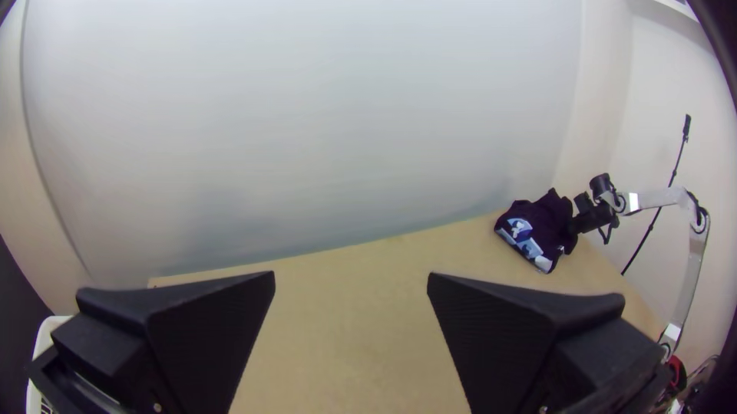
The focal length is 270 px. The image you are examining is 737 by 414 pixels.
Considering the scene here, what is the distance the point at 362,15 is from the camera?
435mm

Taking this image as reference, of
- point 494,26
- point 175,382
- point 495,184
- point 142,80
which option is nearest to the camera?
point 175,382

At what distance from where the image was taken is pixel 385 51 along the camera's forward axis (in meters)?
0.49

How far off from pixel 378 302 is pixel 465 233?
32.1cm

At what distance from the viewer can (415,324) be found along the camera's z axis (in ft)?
1.41

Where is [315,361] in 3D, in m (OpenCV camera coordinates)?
(-0.055, 0.238, 0.372)

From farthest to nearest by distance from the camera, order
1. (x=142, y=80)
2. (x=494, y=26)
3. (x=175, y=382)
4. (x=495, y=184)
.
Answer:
(x=495, y=184), (x=494, y=26), (x=142, y=80), (x=175, y=382)

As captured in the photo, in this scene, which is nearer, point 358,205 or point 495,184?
point 358,205

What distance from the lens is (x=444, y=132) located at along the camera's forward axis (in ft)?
2.12

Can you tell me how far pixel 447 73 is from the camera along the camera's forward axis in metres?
0.56

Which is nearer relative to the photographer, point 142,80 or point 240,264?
point 142,80

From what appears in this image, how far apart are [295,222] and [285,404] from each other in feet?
1.45

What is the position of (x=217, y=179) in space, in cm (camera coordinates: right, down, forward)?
(-29.7, -7.3, 54.1)

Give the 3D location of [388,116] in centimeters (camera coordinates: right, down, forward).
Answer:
(8.8, -22.0, 58.0)

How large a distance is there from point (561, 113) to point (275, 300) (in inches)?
45.87

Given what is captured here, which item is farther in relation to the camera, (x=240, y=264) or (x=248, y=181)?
(x=240, y=264)

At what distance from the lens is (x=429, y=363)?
0.37m

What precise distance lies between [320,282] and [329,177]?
24.9 centimetres

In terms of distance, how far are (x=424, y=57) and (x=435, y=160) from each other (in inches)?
11.07

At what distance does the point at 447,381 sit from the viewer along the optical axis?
1.098ft

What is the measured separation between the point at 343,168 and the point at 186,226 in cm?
41.9

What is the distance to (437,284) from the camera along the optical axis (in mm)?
97

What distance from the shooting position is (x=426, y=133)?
633 mm
